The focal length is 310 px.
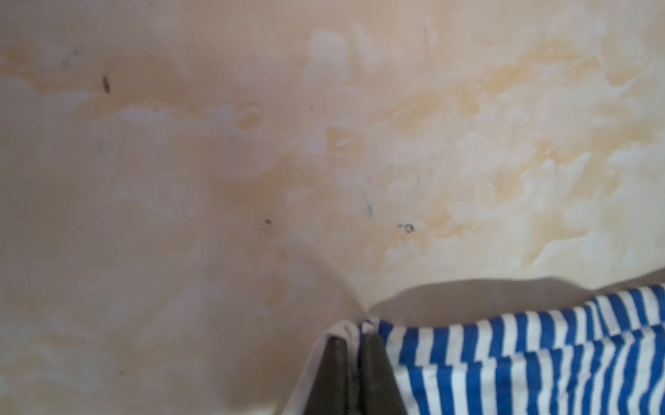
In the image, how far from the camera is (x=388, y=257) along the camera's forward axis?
0.337ft

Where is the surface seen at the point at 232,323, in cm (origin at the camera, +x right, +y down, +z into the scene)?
(-3.0, 3.3, 10.0)

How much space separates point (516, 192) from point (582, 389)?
3.00 inches

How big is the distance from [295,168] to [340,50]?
38 mm

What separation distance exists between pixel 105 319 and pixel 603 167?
0.17 meters

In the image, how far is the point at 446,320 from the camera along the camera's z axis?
0.11m

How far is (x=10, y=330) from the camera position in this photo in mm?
94

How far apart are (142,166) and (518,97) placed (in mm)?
124

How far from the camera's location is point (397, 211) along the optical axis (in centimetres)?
10.1

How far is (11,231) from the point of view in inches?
3.57

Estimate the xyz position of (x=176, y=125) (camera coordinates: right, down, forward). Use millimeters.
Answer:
(-46, -23, 92)

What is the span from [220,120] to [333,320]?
0.07 m

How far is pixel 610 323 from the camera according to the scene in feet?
0.37

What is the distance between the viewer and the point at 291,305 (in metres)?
0.10

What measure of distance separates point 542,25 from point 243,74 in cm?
10.5

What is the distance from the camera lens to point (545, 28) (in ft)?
0.33

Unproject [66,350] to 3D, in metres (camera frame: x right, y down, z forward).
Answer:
(-0.075, 0.037, 0.096)

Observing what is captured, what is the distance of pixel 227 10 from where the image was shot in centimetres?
9.0

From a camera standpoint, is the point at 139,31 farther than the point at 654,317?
No

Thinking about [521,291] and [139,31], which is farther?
[521,291]

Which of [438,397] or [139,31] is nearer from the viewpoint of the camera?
[139,31]
